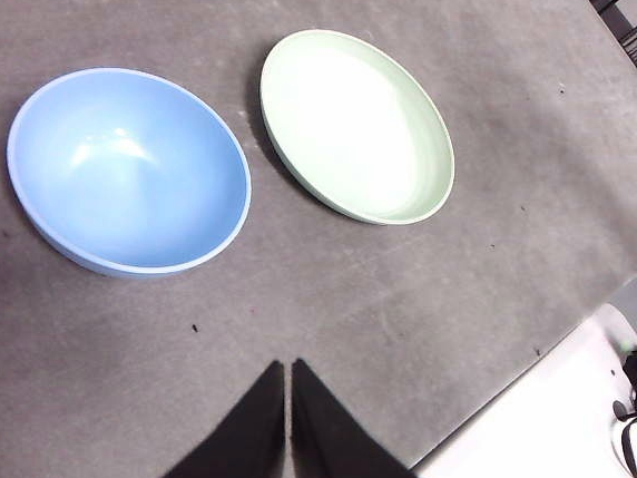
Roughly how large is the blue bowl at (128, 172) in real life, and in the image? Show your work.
Physical span ≈ 13.6 cm
Edge pixels: (9, 172), (248, 172)
Span in the image = 248 − 9 = 239 px
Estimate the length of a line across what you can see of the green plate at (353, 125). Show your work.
Physical span ≈ 20.0 cm
Edge pixels: (274, 47), (437, 210)
Span in the image = √((437 − 274)² + (210 − 47)²) = 231 px
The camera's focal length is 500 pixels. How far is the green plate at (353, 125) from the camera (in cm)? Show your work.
Depth = focal length × physical span / span in the image = 500 × 20.0 / 231 = 43.3 cm
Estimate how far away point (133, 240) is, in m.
0.32
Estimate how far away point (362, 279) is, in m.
0.41
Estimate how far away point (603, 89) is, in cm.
77.2
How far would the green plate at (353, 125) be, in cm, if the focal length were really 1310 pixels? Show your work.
Depth = focal length × physical span / span in the image = 1310 × 20.0 / 231 = 113.4 cm
